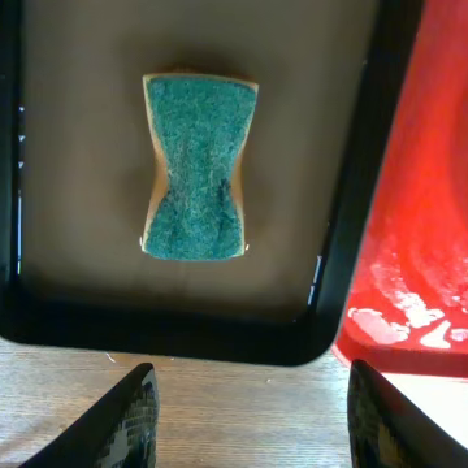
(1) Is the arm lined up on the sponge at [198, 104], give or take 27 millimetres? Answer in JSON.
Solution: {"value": false}
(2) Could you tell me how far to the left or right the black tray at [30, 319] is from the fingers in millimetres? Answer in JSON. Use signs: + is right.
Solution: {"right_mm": -124}
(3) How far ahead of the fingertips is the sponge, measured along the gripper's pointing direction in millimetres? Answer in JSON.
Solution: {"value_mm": 130}
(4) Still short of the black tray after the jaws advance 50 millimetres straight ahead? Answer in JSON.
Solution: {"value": true}
